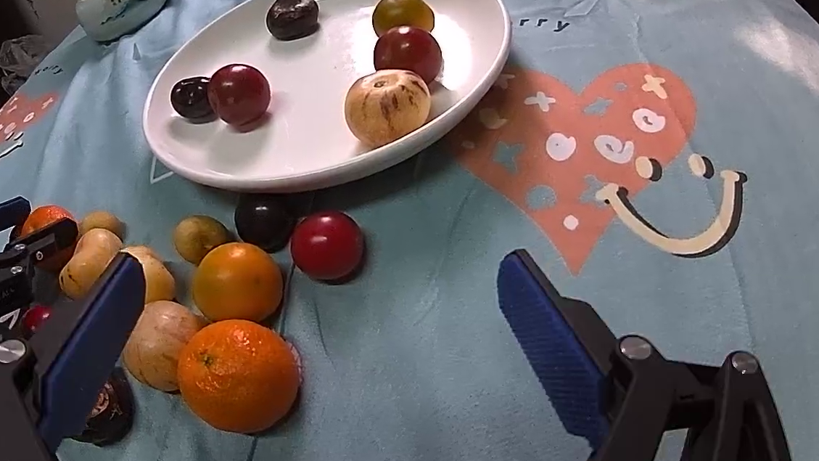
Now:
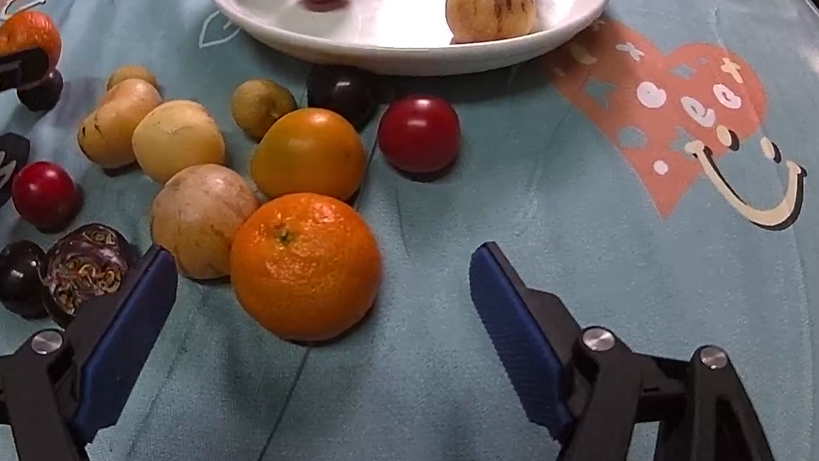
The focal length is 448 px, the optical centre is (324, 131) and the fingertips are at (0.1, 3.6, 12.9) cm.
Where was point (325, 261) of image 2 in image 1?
[237, 377]
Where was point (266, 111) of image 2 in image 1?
[200, 245]
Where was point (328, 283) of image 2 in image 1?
[242, 393]
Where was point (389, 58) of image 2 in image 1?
[294, 183]
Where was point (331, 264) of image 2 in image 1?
[242, 378]
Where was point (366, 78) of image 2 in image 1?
[281, 200]
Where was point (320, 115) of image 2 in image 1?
[237, 248]
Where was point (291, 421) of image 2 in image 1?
out of view
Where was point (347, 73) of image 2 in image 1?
[264, 199]
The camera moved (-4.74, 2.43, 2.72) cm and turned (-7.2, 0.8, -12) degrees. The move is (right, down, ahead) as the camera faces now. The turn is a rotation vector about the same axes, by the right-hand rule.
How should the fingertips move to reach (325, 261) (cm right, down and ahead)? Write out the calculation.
Same point in image 1: (237, 377)
Lens distortion: too large to triangulate
Estimated depth ≈ 11.8 cm
Right of the camera = (x − centre x) × depth ÷ focal length = (325 − 324) × 11.8 ÷ 448 = 0.0 cm
Down from the camera = (y − centre y) × depth ÷ focal length = (261 − 131) × 11.8 ÷ 448 = 3.4 cm
From the fingertips = (right, down, depth) − fingertips = (0.0, 3.4, 11.8) − (0.1, 3.6, 12.9) = (-0.1, -0.2, -1.1) cm
Between the fingers? yes
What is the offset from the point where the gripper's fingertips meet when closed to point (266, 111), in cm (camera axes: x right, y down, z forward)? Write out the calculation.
Same point in image 1: (200, 245)
Lens distortion: too large to triangulate
Estimated depth ≈ 18.8 cm
Right of the camera = (x − centre x) × depth ÷ focal length = (266 − 324) × 18.8 ÷ 448 = -2.4 cm
Down from the camera = (y − centre y) × depth ÷ focal length = (111 − 131) × 18.8 ÷ 448 = -0.8 cm
From the fingertips = (right, down, depth) − fingertips = (-2.4, -0.8, 18.8) − (0.1, 3.6, 12.9) = (-2.5, -4.4, 5.9) cm
Between the fingers? no
